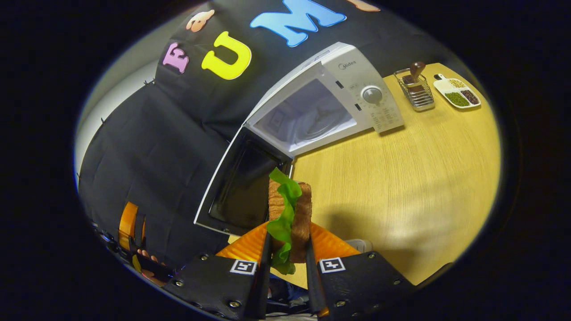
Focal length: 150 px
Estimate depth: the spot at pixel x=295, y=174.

45.9cm

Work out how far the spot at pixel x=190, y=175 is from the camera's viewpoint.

106.1cm

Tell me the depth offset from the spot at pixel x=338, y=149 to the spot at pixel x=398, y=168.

-15.7cm

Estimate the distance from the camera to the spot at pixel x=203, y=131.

96.7cm

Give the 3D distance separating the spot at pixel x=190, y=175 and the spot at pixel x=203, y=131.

46.1cm

